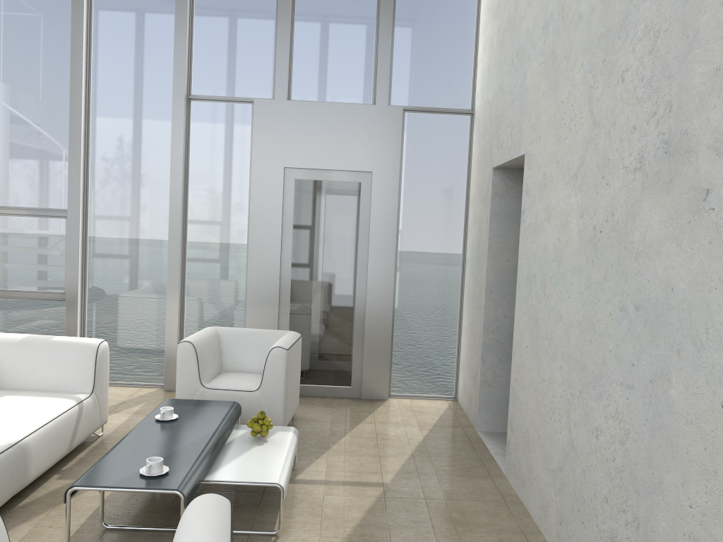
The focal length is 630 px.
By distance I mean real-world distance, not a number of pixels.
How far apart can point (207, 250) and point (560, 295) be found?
359 cm

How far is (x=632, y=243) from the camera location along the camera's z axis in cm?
243

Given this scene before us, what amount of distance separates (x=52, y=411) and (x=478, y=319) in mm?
3184

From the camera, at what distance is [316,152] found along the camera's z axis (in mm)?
5674

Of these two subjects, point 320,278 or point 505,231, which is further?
point 320,278

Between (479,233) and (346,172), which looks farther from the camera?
(346,172)

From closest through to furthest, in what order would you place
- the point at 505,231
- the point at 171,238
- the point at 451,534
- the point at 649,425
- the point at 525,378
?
1. the point at 649,425
2. the point at 451,534
3. the point at 525,378
4. the point at 505,231
5. the point at 171,238

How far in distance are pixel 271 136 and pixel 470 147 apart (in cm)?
183

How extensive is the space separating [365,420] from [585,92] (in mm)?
3193

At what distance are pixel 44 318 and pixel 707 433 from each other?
18.4 feet

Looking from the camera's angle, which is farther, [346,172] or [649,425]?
[346,172]

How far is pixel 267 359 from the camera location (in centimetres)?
452

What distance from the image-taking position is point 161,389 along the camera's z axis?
5830 mm

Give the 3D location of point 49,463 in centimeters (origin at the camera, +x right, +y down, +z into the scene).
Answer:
(-181, 112, 364)

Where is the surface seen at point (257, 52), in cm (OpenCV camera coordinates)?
(-95, -200, 572)

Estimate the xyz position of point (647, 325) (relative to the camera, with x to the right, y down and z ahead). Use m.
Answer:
(1.04, 0.20, 2.28)

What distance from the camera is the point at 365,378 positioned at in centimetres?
582

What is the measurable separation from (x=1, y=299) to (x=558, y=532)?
521cm

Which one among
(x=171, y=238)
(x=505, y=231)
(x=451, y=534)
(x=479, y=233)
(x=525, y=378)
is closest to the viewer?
(x=451, y=534)

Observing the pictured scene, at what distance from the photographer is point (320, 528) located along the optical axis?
3257 mm

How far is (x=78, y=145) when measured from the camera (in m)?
5.63

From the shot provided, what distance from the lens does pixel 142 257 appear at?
5.82m

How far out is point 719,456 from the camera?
181cm
